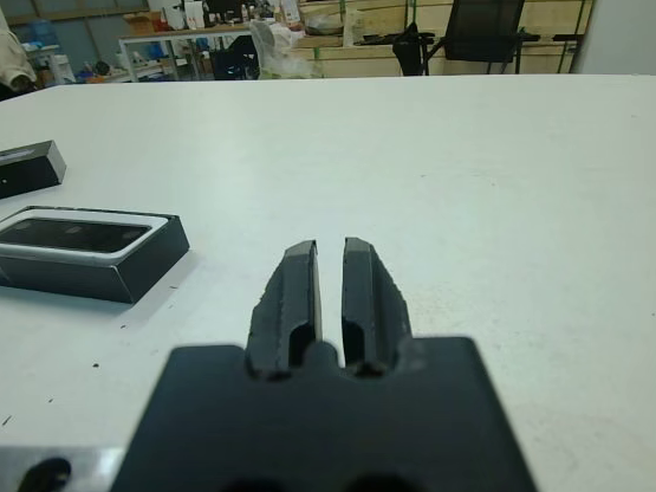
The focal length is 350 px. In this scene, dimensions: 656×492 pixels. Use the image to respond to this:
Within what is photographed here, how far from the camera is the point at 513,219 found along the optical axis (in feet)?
0.67

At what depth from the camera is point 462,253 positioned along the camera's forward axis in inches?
7.10

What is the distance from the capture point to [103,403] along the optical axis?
0.12 m

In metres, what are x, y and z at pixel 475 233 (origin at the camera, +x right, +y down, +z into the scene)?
(0.082, -0.007, 0.195)

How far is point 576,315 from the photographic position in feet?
0.46

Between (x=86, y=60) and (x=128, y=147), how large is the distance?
469.2 cm

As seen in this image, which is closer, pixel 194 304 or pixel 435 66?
pixel 194 304

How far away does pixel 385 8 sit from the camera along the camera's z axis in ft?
7.92

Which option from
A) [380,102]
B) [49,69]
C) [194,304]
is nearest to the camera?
[194,304]

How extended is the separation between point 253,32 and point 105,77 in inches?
94.38

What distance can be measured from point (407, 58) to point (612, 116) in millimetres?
2001

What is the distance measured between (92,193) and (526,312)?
1.008ft

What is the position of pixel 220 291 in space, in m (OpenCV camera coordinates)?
(-0.051, 0.022, 0.168)

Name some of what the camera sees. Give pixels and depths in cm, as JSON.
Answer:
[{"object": "box", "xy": [72, 254], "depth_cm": 16.0}, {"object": "lid", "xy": [0, 172], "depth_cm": 27.5}]

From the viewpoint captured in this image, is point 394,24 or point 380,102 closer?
point 380,102

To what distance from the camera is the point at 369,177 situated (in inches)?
10.51

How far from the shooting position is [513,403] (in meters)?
0.11

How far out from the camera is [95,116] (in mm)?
511
